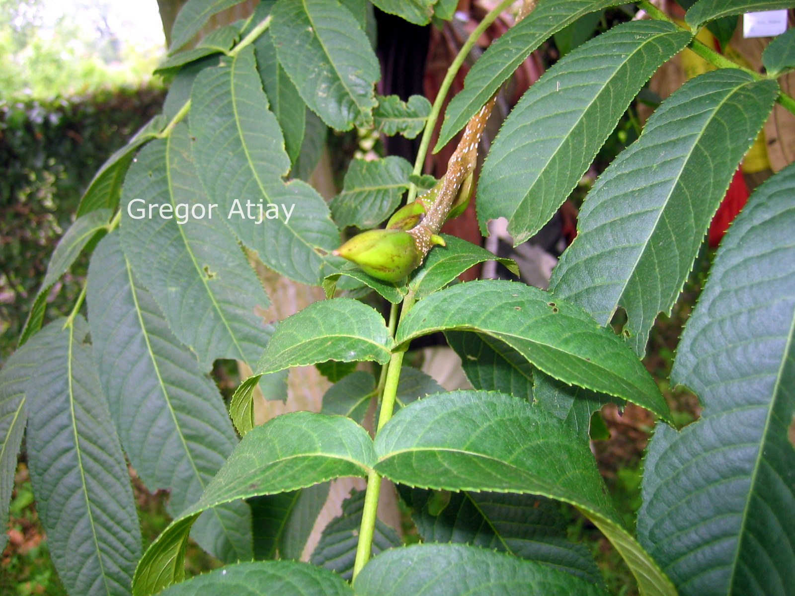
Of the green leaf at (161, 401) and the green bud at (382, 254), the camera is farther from the green leaf.
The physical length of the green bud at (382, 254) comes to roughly thirty-two millimetres.
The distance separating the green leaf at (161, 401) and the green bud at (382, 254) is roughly one hundred forty-three millimetres.
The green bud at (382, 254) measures nineteen millimetres across.
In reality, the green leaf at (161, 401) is forty-nine millimetres wide.
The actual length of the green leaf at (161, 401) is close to one hundred sixty millimetres.
